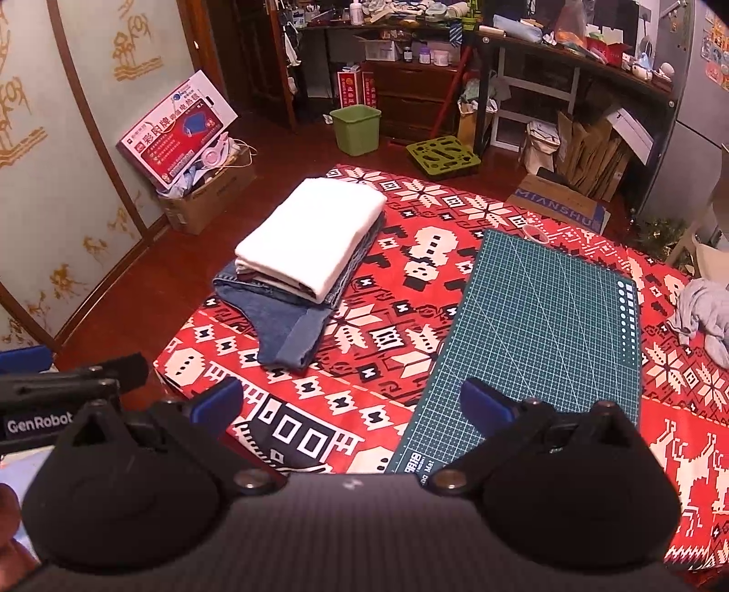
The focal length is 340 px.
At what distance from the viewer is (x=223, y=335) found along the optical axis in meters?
0.48

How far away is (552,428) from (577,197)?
71.19 inches

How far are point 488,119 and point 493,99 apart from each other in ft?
0.45

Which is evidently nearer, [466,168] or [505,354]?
[505,354]

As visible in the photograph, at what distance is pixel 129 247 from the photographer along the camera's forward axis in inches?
53.28

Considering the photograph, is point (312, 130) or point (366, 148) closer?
point (366, 148)

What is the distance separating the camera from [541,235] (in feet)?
1.84

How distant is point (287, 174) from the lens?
1699mm

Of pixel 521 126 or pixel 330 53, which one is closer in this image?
pixel 521 126

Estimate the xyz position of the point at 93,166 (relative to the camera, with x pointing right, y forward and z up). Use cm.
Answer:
(-109.3, 103.8, 55.3)

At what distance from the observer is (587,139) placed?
1.24 meters

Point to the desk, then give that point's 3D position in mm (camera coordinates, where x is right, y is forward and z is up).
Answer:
(401, 283), at (75, 512, 23)

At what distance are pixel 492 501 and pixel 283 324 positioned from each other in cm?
42.3

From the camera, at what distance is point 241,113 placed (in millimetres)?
2452

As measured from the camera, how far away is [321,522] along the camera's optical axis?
0.147 ft

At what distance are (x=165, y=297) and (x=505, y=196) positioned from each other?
1.58 m

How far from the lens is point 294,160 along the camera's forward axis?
1793 mm

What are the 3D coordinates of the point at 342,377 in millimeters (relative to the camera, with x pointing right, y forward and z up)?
(-12, 424, -101)

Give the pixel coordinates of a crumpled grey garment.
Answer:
[704,314]
